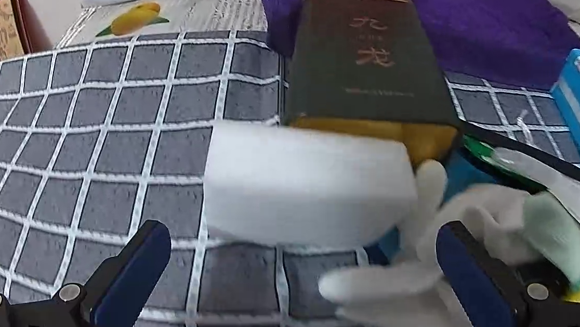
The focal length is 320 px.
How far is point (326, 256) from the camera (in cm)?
14.8
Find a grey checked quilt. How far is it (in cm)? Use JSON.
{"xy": [101, 135], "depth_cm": 19.0}
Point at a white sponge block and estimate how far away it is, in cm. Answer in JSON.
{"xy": [304, 181], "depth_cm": 11.2}
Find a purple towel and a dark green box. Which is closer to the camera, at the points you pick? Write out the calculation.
Purple towel: pixel (440, 4), depth ~ 32.2 cm
Dark green box: pixel (361, 57), depth ~ 15.0 cm
Depths: 15.0 < 32.2
Closer to the camera: dark green box
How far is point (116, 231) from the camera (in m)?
0.150
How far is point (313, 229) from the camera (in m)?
0.129
